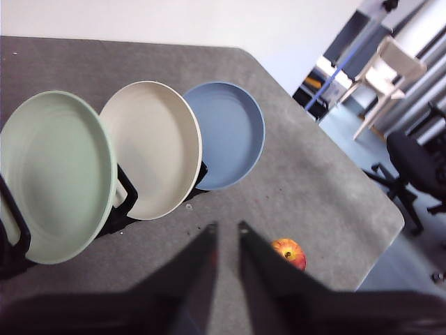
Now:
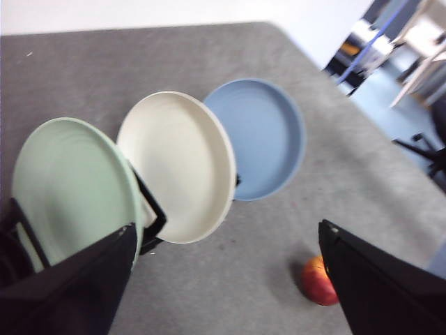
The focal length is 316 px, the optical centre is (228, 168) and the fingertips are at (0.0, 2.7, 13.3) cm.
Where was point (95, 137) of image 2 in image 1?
[79, 109]
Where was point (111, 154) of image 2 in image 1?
[93, 124]
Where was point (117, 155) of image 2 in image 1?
[99, 123]
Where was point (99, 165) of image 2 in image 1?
[80, 137]
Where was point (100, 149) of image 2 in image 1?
[82, 122]
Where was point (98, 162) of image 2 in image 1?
[79, 134]
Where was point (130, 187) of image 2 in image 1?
[109, 153]
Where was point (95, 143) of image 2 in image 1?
[77, 117]
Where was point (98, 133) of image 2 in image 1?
[83, 103]
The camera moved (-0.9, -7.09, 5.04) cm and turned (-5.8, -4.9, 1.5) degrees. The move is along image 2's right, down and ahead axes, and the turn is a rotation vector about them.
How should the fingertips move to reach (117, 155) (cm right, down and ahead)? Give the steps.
Match in image 1: (99, 123)
Lens distortion: small
Without the rotation = (99, 123) rotated by (5.8, 4.9, -1.5) degrees = (126, 95)
Disparity in y = 95 - 155 = -60 px
Pixels from centre = 95 - 168 = -73 px
Depth = (focal length × move down - pixels from centre × move ahead) / disparity = (316 × (-7.09) - (-73) × 5.04) / (-60) = (-2240.44 - (-367.92)) / (-60) = -1872.52 / (-60) = 31.2 cm
Right of the camera = (x - centre x) × depth / focal length = (117 - 228) × 31.2 / 316 = -11.0 cm
Down from the camera = (y - centre y) × depth / focal length = (155 - 168) × 31.2 / 316 = -1.3 cm
From the fingertips = (right, down, depth) - fingertips = (-11.0, -1.3, 31.2) - (0.0, 2.7, 13.3) = (-11.0, -4.0, 17.9) cm
Would the fingertips close on that exact spot? no
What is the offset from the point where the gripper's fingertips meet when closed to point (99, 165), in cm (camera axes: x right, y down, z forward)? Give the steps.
Match in image 1: (80, 137)
Lens distortion: small
Without the rotation = (80, 137) rotated by (5.8, 4.9, -1.5) degrees = (109, 109)
Disparity in y = 109 - 165 = -56 px
Pixels from centre = 109 - 168 = -59 px
Depth = (focal length × move down - pixels from centre × move ahead) / disparity = (316 × (-7.09) - (-59) × 5.04) / (-56) = (-2240.44 - (-297.36)) / (-56) = -1943.08 / (-56) = 34.7 cm
Right of the camera ≈ -14.0 cm
Down from the camera ≈ -0.2 cm
From the fingertips = (right, down, depth) - fingertips = (-14.0, -0.2, 34.7) - (0.0, 2.7, 13.3) = (-14.0, -2.9, 21.4) cm
Would the fingertips close on that exact spot? no
